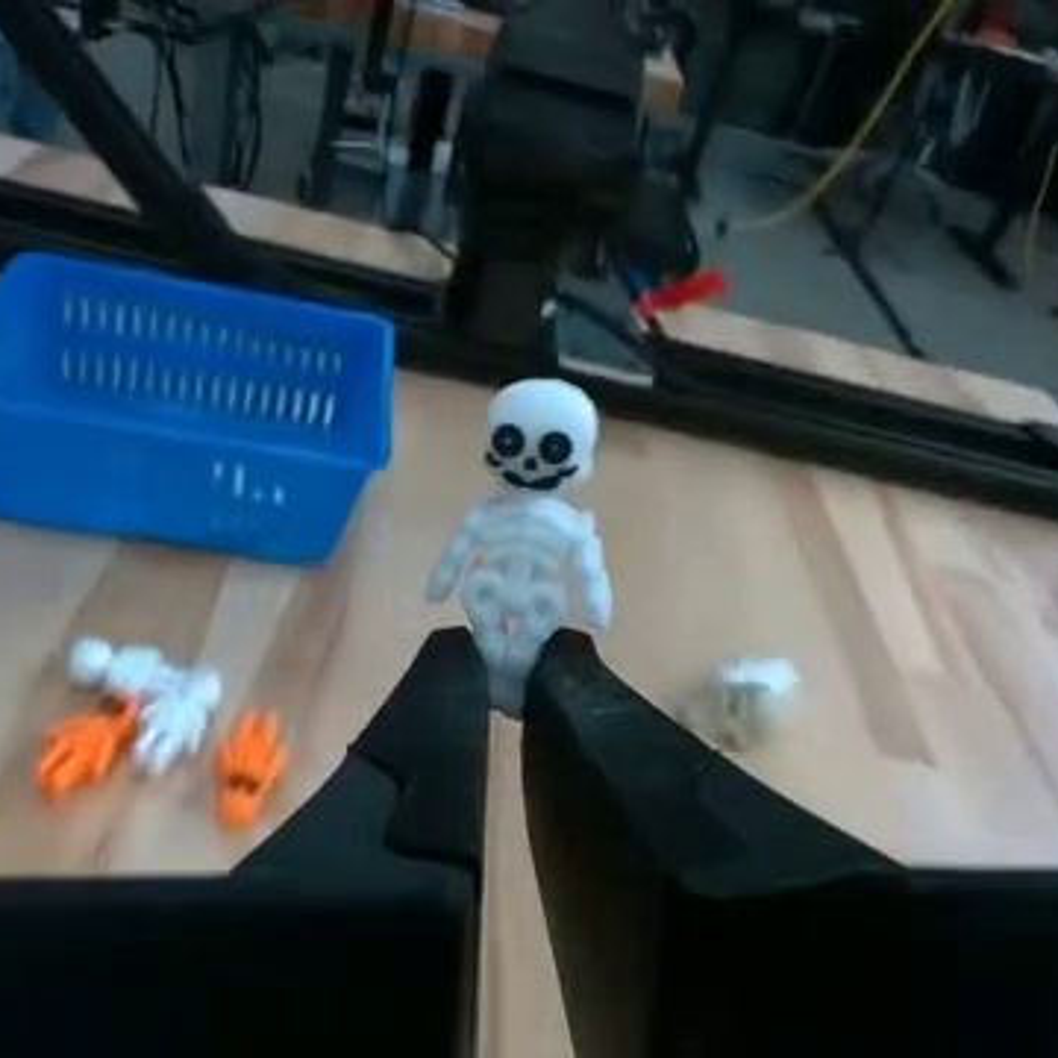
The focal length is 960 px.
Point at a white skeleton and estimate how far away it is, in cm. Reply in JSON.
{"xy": [530, 533], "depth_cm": 10.8}
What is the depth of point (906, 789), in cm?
33.1
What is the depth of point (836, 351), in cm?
65.0
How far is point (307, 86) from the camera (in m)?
2.90
